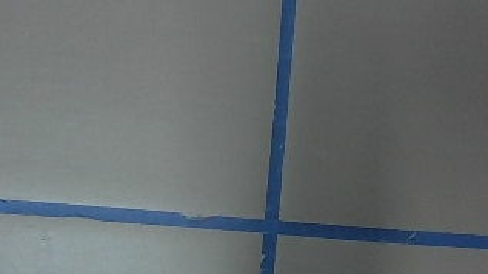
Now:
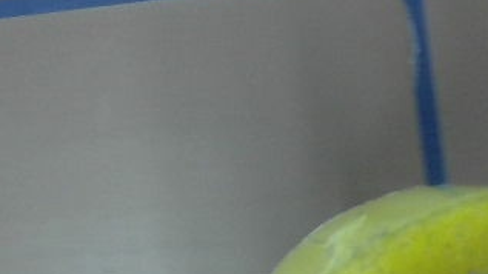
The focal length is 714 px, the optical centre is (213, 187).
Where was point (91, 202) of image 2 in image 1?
[42, 13]
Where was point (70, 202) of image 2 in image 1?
[26, 10]
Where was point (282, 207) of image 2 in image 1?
[179, 42]
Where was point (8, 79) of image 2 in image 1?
out of view
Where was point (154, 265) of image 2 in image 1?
[79, 67]
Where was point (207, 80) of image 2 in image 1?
out of view
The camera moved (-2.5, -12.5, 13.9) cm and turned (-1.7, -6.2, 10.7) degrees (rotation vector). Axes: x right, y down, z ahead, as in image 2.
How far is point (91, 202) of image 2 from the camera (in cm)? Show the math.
Match in image 1: (42, 13)
Lens distortion: small
Corrected for the turn = (42, 13) rotated by (1.7, 6.2, -10.7) degrees = (90, 22)
Shift in y = 22 − 202 = -180 px
Pixels from centre = 22 − 187 = -165 px
Depth = (focal length × move down − pixels from centre × move ahead) ÷ shift = (714 × (-12.5) − (-165) × 13.9) ÷ (-180) = (-8925 − (-2293.5)) ÷ (-180) = -6631.5 ÷ (-180) = 36.8 cm
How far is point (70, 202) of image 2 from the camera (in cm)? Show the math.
Match in image 1: (26, 10)
Lens distortion: small
Corrected for the turn = (26, 10) rotated by (1.7, 6.2, -10.7) degrees = (74, 22)
Shift in y = 22 − 202 = -180 px
Pixels from centre = 22 − 187 = -165 px
Depth = (focal length × move down − pixels from centre × move ahead) ÷ shift = (714 × (-12.5) − (-165) × 13.9) ÷ (-180) = (-8925 − (-2293.5)) ÷ (-180) = -6631.5 ÷ (-180) = 36.8 cm
